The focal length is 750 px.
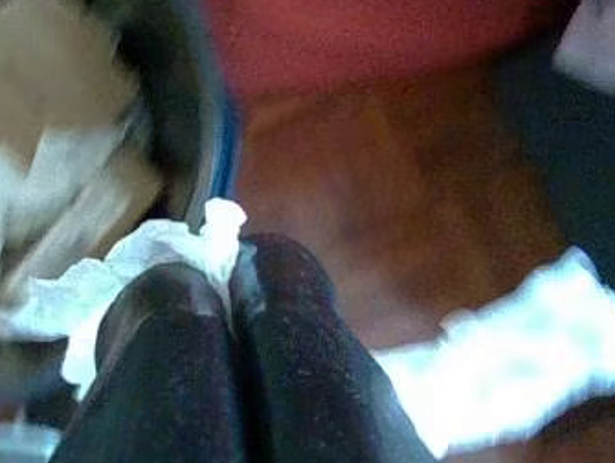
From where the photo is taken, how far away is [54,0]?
42.3 cm

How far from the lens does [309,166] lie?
661mm

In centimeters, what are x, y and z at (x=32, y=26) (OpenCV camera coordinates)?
(-16.8, -12.5, 42.8)

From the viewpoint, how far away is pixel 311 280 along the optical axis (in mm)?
84

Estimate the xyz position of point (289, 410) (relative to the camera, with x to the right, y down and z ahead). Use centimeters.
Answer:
(-0.2, 1.5, 6.1)

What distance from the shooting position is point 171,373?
0.198 ft

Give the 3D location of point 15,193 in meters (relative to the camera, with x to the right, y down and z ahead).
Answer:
(-0.194, -0.025, 0.466)

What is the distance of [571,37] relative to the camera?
47.1 cm

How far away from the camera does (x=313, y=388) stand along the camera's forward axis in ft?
0.206

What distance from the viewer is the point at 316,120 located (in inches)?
26.04

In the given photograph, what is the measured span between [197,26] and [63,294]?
296 millimetres

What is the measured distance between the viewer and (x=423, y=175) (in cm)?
67.9

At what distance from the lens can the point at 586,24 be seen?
0.454 meters

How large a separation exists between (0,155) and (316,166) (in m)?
0.289
